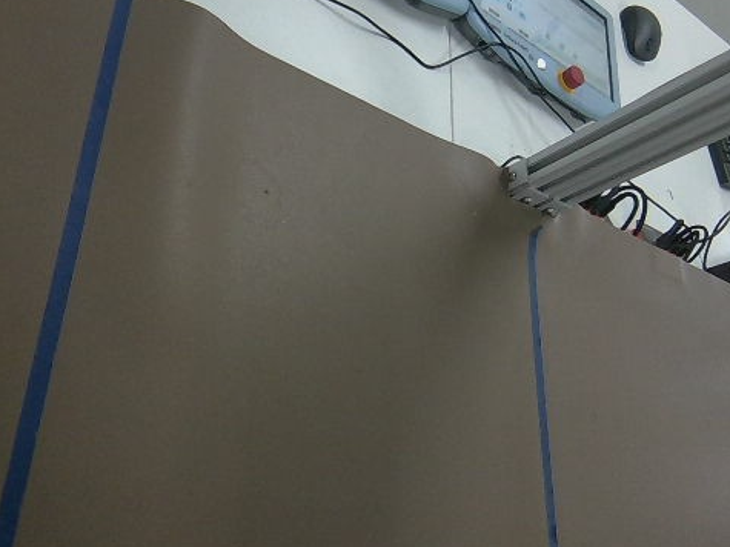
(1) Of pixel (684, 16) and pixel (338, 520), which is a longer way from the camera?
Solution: Pixel (684, 16).
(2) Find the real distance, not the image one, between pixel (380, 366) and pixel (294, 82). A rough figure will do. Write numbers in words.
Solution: Twenty-two centimetres.
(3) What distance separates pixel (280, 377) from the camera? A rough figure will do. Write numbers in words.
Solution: Forty-five centimetres.
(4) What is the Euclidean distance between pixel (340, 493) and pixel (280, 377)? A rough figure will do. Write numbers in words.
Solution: Eight centimetres.
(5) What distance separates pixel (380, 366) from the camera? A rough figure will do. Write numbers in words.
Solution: Fifty-one centimetres.
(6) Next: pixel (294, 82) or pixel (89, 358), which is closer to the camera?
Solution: Pixel (89, 358).
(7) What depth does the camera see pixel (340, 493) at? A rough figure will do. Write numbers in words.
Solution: Forty-five centimetres.
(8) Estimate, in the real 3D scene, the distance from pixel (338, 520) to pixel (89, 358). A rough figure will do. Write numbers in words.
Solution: Eighteen centimetres.
